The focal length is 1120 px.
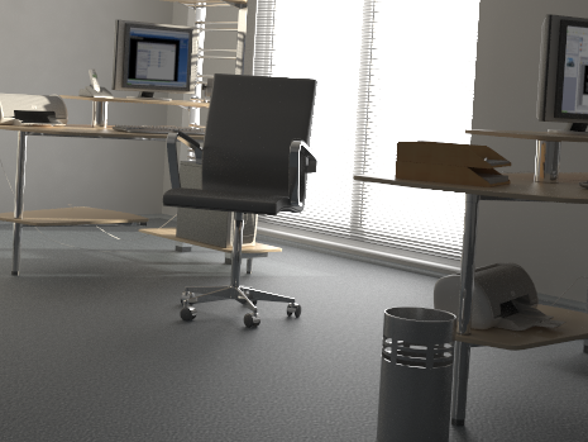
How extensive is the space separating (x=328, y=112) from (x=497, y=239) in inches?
60.3

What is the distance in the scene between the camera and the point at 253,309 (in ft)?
15.4

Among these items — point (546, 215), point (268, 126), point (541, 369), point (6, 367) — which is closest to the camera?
point (6, 367)

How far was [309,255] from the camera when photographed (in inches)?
269

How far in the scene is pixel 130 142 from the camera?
795 centimetres

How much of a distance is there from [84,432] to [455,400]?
1.12 meters

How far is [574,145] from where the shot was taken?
5609 mm

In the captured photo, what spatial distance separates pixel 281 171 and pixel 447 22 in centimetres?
178

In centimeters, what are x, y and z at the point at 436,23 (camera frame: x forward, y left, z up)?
(646, -83, 115)

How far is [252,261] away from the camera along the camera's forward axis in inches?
237

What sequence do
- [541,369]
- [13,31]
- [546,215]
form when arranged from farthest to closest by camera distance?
[13,31]
[546,215]
[541,369]

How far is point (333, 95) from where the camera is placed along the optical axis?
22.8 feet

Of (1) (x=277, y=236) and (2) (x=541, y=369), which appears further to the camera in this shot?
(1) (x=277, y=236)

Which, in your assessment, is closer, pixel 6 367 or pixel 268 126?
pixel 6 367

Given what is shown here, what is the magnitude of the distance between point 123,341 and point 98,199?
144 inches

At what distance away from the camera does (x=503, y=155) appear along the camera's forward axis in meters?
5.93

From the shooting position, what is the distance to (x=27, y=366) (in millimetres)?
3858

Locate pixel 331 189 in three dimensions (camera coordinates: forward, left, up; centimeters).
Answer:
(699, -24, 20)

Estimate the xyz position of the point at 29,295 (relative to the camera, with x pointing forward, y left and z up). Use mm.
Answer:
(5063, 1188, -333)

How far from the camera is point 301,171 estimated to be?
499cm

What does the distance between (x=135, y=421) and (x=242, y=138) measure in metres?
1.97

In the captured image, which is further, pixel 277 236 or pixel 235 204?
pixel 277 236

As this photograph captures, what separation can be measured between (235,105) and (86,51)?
9.32ft
